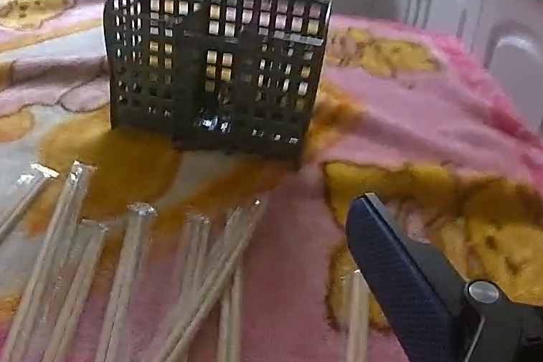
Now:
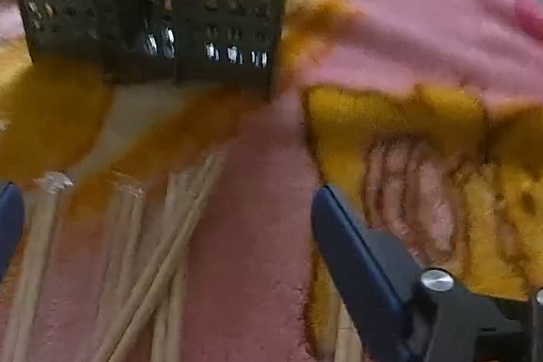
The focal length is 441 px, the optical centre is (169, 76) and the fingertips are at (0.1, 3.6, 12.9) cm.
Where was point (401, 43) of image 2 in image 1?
[397, 134]
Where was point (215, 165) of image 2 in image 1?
[261, 205]
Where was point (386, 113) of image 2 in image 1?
[382, 180]
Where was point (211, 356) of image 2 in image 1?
[262, 326]
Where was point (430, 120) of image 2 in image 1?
[415, 185]
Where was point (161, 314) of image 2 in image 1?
[226, 298]
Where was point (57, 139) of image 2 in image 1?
[136, 183]
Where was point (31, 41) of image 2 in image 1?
[113, 111]
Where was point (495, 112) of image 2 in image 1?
[466, 182]
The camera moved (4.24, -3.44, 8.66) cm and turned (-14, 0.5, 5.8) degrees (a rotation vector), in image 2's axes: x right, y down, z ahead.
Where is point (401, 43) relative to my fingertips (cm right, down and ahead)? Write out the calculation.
Same point in image 1: (397, 134)
Lens distortion: too large to triangulate
Depth ≈ 28.5 cm
Right of the camera ≈ 16.7 cm
Down from the camera ≈ -2.4 cm
From the fingertips = (right, down, depth) - fingertips = (16.7, -2.4, 28.5) - (0.1, 3.6, 12.9) = (16.6, -6.0, 15.6) cm
Between the fingers? no
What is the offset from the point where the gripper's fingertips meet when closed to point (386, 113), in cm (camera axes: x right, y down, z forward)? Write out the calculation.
Same point in image 1: (382, 180)
Lens distortion: too large to triangulate
Depth ≈ 23.1 cm
Right of the camera ≈ 12.5 cm
Down from the camera ≈ 2.2 cm
From the fingertips = (right, down, depth) - fingertips = (12.5, 2.2, 23.1) - (0.1, 3.6, 12.9) = (12.4, -1.4, 10.2) cm
Between the fingers? no
